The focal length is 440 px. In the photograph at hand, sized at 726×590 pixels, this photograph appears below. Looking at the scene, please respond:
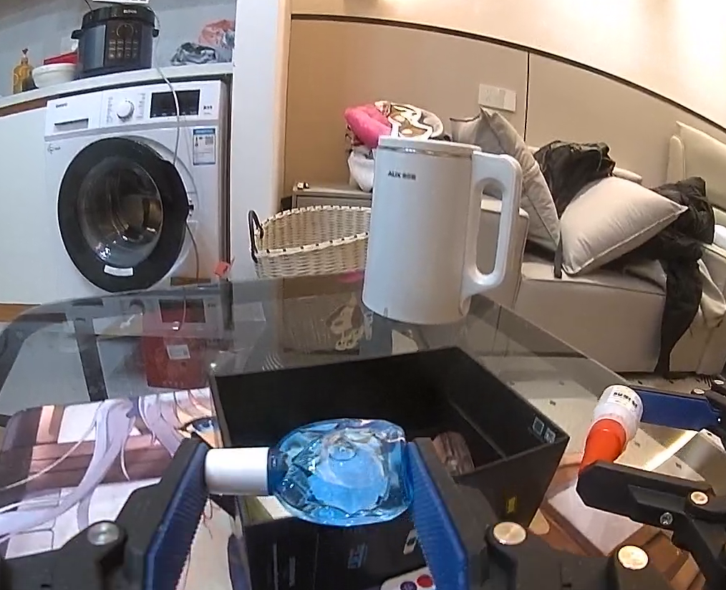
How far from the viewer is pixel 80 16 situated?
1387 millimetres

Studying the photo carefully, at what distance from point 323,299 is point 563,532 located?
0.446 metres

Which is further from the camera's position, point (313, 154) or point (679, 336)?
point (313, 154)

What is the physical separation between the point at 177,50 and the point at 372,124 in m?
0.709

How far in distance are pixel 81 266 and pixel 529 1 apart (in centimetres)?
216.9

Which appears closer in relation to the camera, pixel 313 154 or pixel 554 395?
pixel 554 395

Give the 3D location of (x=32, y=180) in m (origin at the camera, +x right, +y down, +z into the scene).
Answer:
(-1.113, -0.428, 1.166)

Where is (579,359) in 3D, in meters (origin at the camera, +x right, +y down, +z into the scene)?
(0.268, 0.073, 0.490)

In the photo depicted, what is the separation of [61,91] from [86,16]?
29.7cm

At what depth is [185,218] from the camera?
112.6 centimetres

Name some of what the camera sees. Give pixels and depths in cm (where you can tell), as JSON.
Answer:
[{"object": "glass table", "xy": [52, 346]}, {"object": "blue translucent bottle", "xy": [339, 480], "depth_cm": 10.5}, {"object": "black box", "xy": [518, 424], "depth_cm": 25.2}, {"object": "white kettle", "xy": [437, 230], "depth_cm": 51.5}]

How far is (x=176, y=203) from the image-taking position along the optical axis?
111.6 centimetres

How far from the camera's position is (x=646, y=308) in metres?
1.246

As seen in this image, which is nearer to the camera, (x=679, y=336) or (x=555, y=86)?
(x=679, y=336)

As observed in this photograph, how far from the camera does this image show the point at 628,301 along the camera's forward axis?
4.035 feet

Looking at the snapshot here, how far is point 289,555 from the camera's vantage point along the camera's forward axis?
15.8cm

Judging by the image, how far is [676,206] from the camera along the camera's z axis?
1.183 meters

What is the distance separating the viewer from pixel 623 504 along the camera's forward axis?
0.129 m
